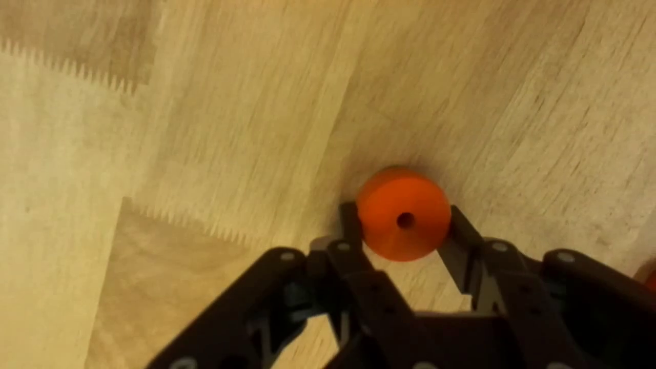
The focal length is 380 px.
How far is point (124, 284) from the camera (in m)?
0.175
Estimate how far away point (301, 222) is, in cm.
17.0
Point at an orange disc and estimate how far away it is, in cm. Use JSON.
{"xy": [392, 197], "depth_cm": 14.9}
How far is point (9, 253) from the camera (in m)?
0.169
